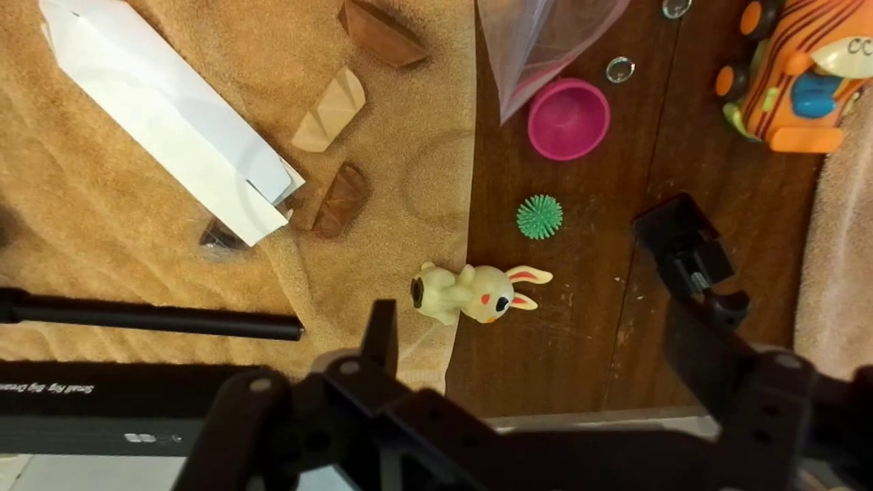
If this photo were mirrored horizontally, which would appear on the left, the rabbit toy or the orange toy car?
The orange toy car.
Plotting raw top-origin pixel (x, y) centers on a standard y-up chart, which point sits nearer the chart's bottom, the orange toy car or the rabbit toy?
The orange toy car.
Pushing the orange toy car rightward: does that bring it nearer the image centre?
No.
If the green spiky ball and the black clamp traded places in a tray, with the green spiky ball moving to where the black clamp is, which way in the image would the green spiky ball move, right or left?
Right.
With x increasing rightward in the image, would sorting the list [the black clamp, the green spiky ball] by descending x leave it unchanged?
Yes.
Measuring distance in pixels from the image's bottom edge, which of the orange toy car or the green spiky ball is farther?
The orange toy car.
